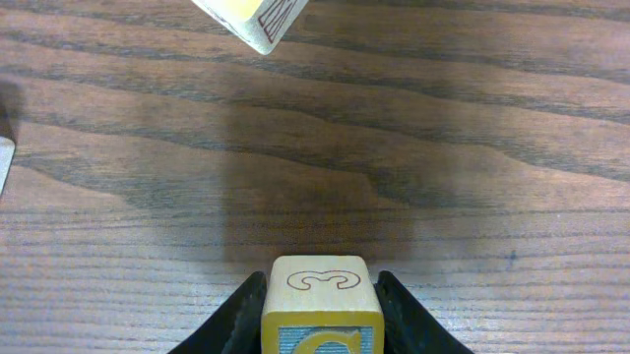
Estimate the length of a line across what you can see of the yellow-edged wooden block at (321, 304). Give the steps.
Real size ≈ 2.7 cm
Endpoints: (265, 304), (379, 304)
Apparent size = 379 − 265 = 114 px
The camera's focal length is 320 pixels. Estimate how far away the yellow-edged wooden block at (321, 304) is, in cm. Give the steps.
Depth = focal length × real size / apparent size = 320 × 2.7 / 114 = 7.6 cm
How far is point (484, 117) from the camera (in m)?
0.101
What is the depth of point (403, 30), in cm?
9.8
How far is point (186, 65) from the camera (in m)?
0.099
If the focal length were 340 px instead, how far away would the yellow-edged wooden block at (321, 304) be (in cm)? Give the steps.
Depth = focal length × real size / apparent size = 340 × 2.7 / 114 = 8.1 cm
